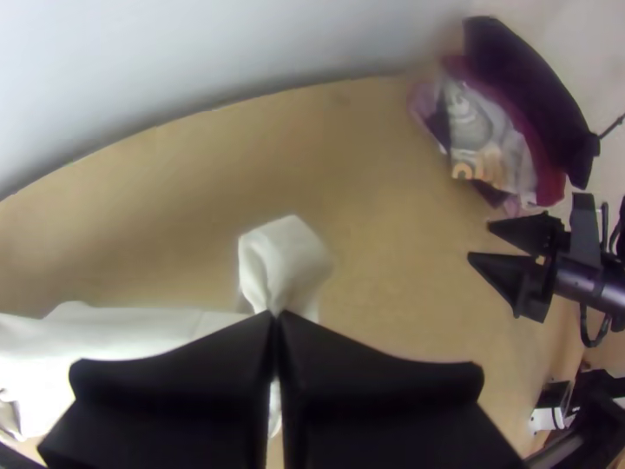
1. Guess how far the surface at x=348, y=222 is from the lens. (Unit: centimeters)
35.0 centimeters
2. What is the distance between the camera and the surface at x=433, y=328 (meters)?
0.331 meters
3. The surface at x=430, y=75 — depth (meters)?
0.544 meters
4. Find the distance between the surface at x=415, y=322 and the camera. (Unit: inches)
12.8 inches
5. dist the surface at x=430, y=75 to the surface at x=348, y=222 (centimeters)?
43.5 centimeters
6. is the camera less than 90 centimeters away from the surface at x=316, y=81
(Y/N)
Y
